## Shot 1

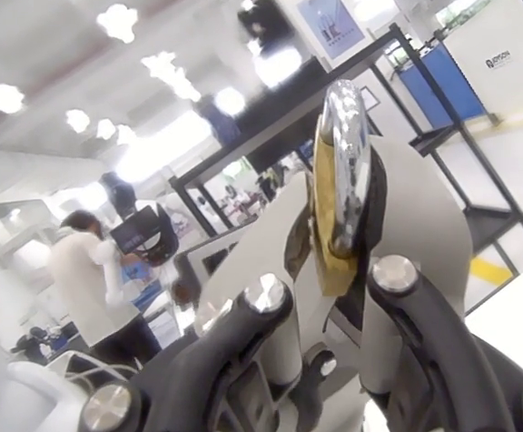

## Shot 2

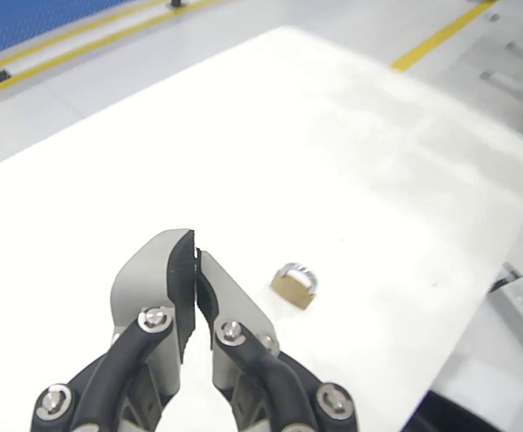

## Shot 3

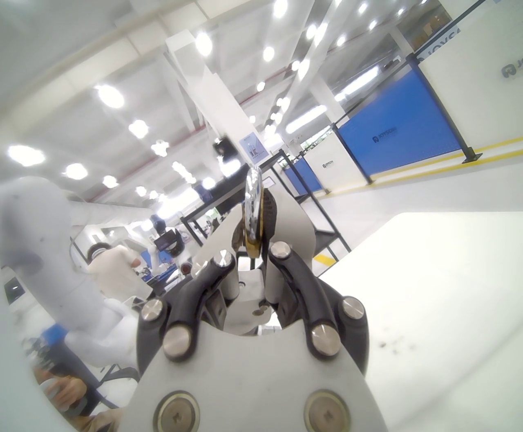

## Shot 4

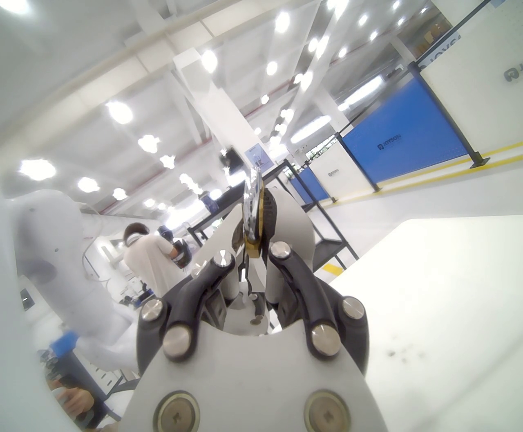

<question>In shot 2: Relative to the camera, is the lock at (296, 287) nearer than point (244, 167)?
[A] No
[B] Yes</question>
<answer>B</answer>
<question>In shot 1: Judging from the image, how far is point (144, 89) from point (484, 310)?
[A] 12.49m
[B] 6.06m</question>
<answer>B</answer>
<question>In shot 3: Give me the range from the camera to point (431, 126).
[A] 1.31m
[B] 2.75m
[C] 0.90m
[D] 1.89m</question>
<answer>D</answer>
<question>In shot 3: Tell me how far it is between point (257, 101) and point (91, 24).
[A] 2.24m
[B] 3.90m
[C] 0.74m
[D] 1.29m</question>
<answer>B</answer>
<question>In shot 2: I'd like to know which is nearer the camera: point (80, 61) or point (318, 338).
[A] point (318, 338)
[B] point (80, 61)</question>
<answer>A</answer>
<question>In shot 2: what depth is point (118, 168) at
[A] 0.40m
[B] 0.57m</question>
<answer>A</answer>
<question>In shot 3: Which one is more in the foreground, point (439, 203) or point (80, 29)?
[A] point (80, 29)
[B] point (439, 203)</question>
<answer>B</answer>
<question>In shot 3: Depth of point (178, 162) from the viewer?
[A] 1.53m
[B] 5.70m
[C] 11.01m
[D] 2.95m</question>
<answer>B</answer>
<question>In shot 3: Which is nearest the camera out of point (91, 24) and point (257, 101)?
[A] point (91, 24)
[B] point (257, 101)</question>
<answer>A</answer>
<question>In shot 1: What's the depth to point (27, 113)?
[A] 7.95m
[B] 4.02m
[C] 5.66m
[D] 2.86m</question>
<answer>C</answer>
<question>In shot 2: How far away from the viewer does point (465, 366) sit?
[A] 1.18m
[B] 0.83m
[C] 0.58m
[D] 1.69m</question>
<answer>C</answer>
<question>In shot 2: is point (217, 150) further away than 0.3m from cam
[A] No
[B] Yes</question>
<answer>B</answer>
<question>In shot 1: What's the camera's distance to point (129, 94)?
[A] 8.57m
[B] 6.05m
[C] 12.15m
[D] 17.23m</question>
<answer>B</answer>
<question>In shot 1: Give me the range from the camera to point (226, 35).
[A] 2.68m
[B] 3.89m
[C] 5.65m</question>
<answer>C</answer>
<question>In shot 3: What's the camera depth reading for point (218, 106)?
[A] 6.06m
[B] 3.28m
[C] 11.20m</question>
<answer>B</answer>
